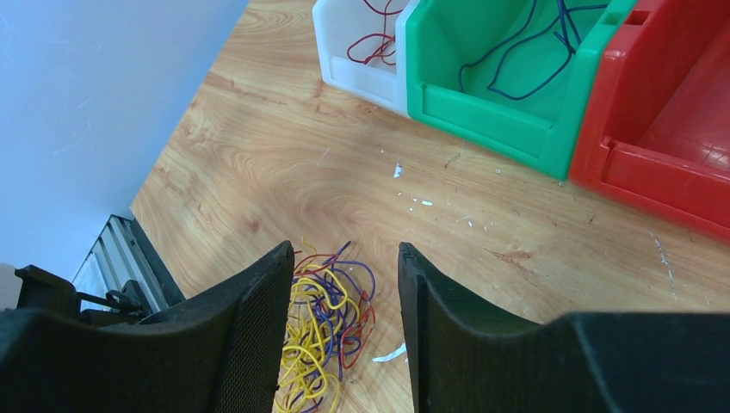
- If the robot kept only the left half of the image, would the part of the red plastic bin at x=654, y=163 still be visible?
- no
- Imagine arms parked at each side of the frame. Which arm, left or right, would need to stretch less to reach the green plastic bin at x=491, y=112?
- right
